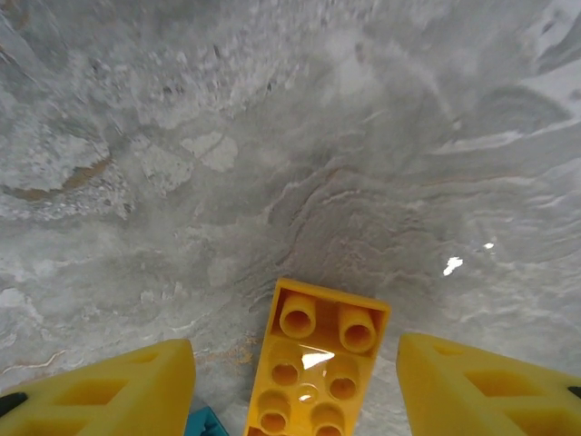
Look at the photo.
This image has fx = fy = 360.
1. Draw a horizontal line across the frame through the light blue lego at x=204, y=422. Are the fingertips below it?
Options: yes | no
no
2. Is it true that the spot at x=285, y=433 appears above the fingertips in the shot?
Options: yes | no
no
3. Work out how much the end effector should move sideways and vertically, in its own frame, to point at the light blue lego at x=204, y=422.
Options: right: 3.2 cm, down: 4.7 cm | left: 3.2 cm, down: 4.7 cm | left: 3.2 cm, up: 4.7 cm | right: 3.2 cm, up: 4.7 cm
left: 3.2 cm, down: 4.7 cm
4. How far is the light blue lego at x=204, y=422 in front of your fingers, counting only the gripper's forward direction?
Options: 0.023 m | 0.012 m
0.012 m
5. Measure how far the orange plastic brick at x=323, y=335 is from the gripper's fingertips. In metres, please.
0.009 m
